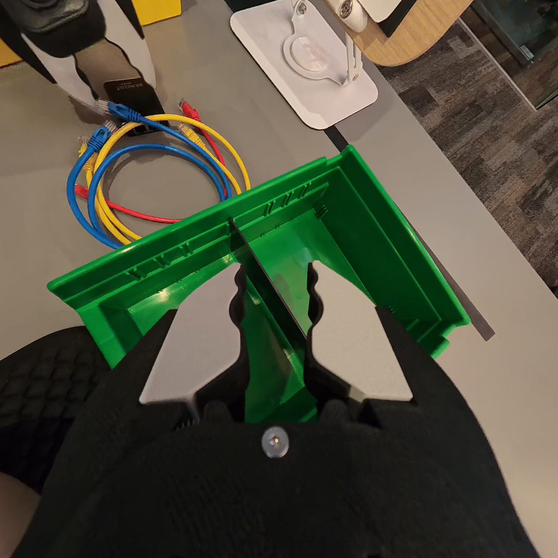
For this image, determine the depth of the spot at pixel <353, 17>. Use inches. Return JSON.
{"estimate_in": 9}

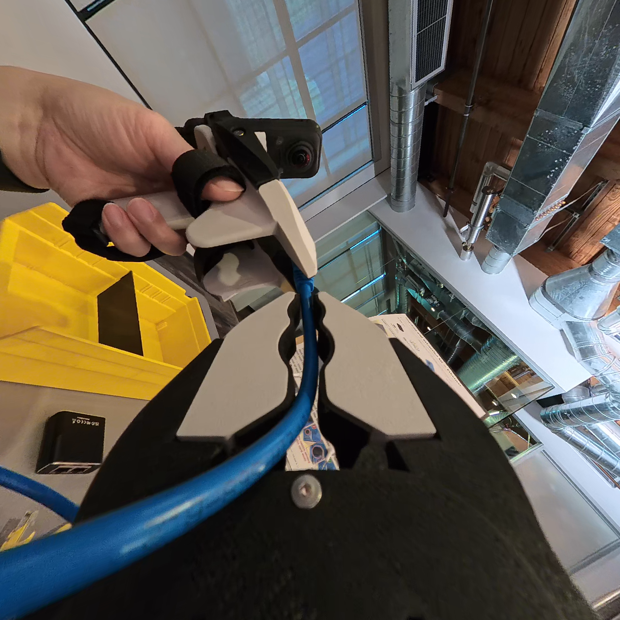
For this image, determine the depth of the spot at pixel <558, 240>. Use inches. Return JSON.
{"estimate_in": 102}

